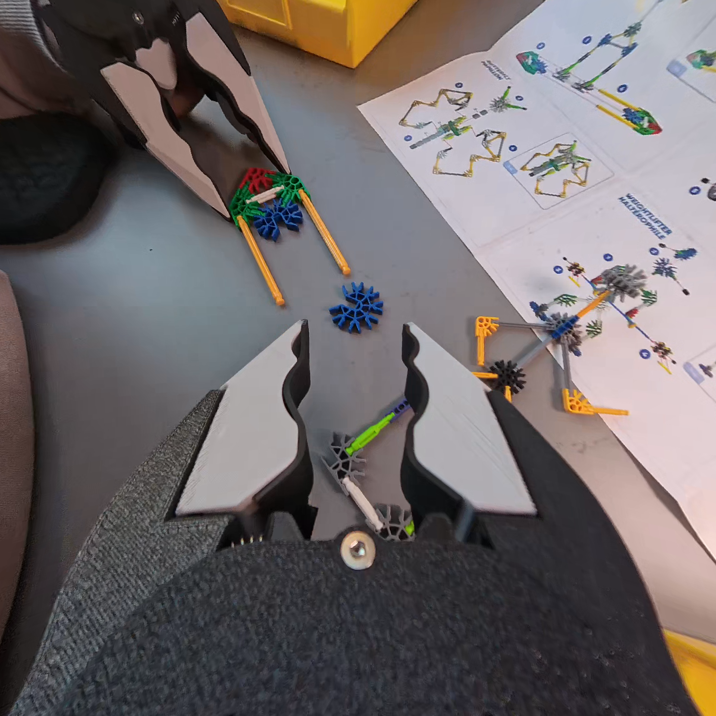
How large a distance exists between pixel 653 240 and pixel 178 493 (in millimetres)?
320

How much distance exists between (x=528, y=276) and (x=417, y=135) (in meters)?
0.160

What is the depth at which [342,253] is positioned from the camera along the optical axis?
0.230 m

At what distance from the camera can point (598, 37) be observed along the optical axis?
257 mm

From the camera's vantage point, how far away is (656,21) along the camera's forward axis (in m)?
0.235

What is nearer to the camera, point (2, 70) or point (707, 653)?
point (707, 653)

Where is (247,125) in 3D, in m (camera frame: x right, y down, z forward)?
(-0.085, -0.178, 0.230)

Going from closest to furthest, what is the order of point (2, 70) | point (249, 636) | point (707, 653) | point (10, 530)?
point (249, 636) → point (707, 653) → point (10, 530) → point (2, 70)

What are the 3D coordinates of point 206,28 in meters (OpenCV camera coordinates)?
(-0.101, -0.220, 0.200)

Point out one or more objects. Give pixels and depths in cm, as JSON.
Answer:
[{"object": "yellow bin", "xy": [321, 27], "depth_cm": 26.1}, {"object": "printed instruction sheet", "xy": [581, 194], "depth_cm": 23.6}, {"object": "assembly", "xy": [271, 201], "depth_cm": 24.9}, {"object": "lime rod", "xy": [371, 433], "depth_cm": 18.2}, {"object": "loose blue connector", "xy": [356, 308], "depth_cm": 20.9}]

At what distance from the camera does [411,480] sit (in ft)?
0.240

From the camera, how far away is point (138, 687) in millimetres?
38

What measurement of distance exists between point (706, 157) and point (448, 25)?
26.6cm

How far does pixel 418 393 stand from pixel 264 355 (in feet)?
0.187

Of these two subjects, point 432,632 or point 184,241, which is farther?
point 184,241

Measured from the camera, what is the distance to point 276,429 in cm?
8.0

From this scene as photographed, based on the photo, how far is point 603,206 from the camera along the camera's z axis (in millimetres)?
231

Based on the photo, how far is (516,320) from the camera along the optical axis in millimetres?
207
